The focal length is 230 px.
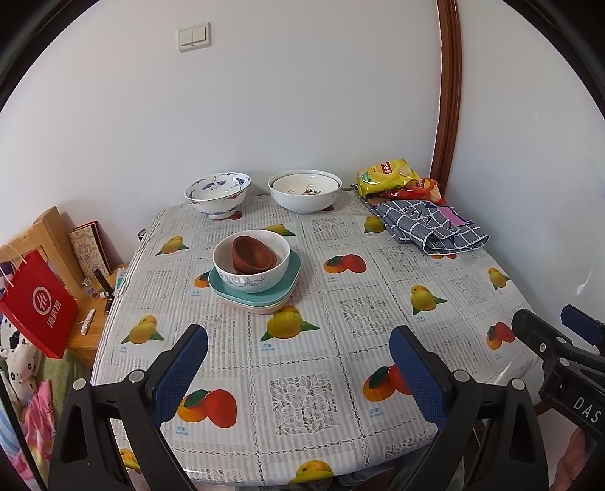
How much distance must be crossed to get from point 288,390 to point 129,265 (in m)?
0.46

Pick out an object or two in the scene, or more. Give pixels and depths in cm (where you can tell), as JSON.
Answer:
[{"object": "folded checked cloth", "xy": [431, 225]}, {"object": "large white bowl", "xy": [304, 191]}, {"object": "wooden stand", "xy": [57, 242]}, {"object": "fruit-print cloth", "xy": [340, 302], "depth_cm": 37.6}, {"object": "red bag", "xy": [38, 306]}, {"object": "blue-patterned bowl", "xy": [217, 193]}]

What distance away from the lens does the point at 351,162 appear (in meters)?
0.69

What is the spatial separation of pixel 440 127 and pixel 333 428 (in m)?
0.92

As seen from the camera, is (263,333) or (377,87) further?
(377,87)

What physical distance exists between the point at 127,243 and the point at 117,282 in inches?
7.90

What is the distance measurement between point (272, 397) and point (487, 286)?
482 millimetres

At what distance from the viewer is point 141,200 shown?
0.63 m

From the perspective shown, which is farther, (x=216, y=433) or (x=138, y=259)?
(x=138, y=259)

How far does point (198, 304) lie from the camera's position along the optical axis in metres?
0.37

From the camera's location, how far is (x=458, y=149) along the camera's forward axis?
61.2cm

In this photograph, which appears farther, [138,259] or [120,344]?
[138,259]

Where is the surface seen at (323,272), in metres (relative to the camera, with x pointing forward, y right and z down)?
(0.431, 0.045, 0.017)

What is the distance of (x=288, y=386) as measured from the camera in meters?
0.27

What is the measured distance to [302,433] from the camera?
0.730 ft

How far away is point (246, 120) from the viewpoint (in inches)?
22.03

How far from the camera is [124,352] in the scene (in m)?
0.28

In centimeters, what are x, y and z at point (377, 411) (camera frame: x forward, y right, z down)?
(23.8, 10.0, 18.8)
